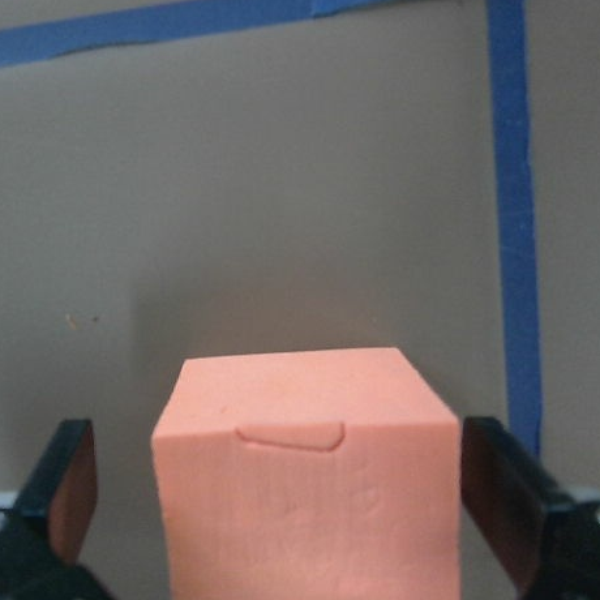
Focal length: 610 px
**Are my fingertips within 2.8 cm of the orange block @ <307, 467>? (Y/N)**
N

